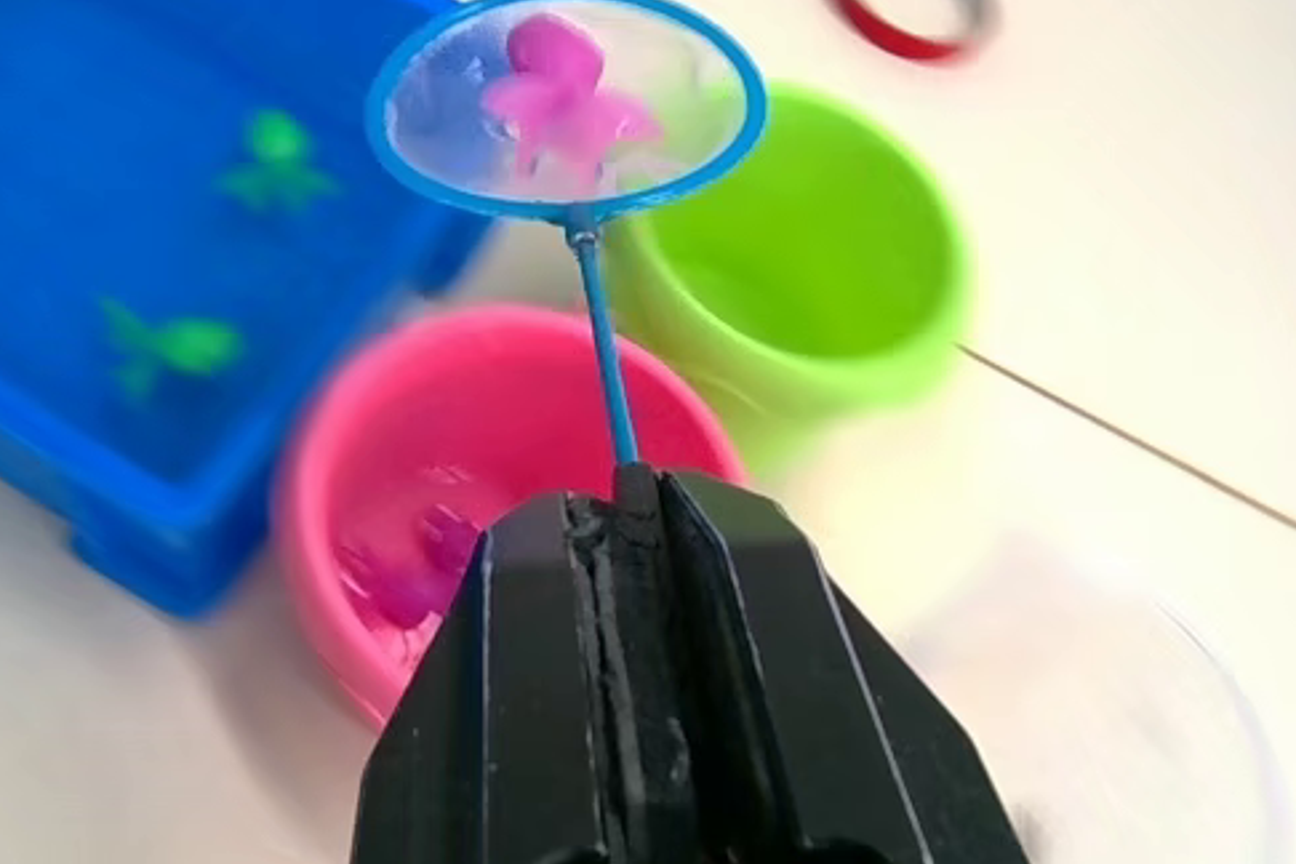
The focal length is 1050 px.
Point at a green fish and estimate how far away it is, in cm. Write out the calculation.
Position in the image: (193, 348)
Edge pixels: (120, 349), (229, 325)
Size in the image = sqrt((229 - 120)^2 + (349 - 325)^2) = 112 px
True size: about 3.5 cm
Distance from the camera = focal length * true size / size in the image = 1050 * 3.5 / 112 = 32.8 cm
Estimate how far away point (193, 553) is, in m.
0.274
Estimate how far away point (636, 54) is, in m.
0.207
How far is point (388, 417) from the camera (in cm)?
29.1
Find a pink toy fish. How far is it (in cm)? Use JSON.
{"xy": [556, 102], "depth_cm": 20.2}
